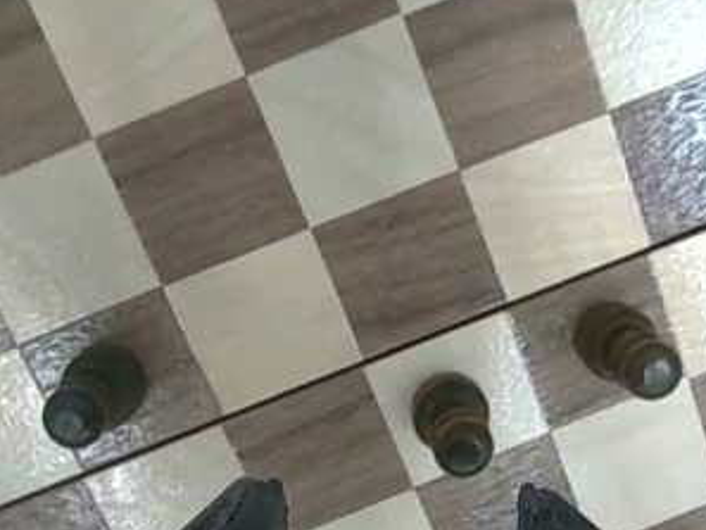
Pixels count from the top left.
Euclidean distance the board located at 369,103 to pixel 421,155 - 1.4 cm
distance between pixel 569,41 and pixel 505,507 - 9.4 cm
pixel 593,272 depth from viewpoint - 18.5 cm
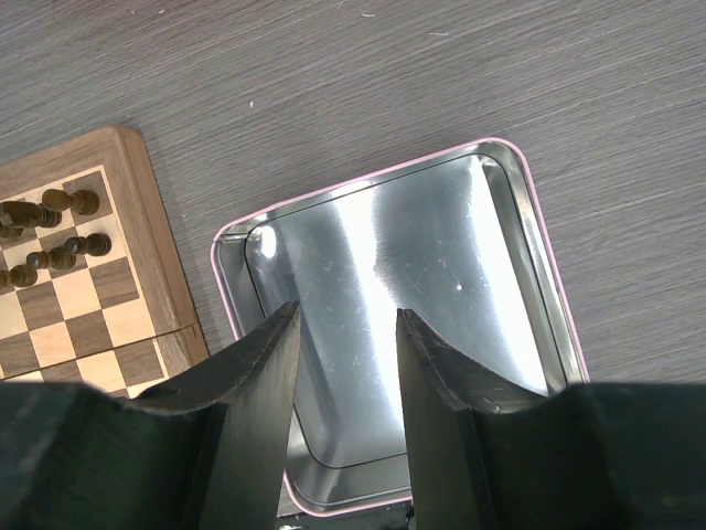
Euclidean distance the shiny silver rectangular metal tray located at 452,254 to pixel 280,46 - 18.0 cm
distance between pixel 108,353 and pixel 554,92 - 34.0 cm
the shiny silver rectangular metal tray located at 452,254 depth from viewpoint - 28.2 cm
